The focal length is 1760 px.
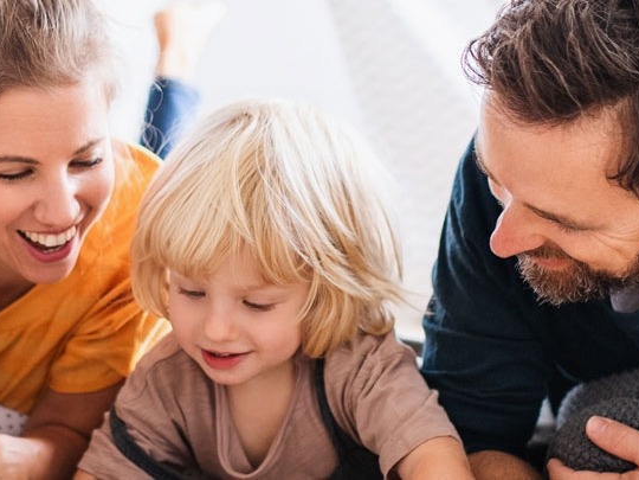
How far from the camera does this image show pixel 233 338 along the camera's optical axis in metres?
1.44

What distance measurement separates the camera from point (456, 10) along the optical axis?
292 centimetres

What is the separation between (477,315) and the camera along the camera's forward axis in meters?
1.53

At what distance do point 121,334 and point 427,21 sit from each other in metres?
1.25

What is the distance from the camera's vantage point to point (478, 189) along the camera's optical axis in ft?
4.94

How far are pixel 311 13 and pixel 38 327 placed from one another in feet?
5.22

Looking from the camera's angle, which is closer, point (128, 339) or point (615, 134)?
point (615, 134)

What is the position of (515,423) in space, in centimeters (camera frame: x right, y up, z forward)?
(17, -16, 159)

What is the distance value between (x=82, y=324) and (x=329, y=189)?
315 mm

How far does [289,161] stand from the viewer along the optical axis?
1.49m

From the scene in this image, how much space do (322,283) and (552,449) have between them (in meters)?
0.26

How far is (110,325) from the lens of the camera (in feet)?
5.45

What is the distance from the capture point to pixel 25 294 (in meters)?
1.67

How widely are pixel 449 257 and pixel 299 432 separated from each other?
0.66 feet

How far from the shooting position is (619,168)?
4.22 ft

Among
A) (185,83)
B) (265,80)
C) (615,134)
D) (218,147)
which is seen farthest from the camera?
(265,80)

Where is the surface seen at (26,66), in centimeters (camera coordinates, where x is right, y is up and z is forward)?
(-25, 15, 148)

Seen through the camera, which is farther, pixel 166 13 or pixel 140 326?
pixel 166 13

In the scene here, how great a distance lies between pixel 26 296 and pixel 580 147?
0.61 meters

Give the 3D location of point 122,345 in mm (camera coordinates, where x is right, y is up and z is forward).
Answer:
(-188, -101, 1666)

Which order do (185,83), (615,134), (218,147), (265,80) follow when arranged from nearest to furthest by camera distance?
(615,134) → (218,147) → (185,83) → (265,80)

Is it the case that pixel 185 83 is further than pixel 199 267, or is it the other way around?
pixel 185 83

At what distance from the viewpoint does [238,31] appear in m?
3.22
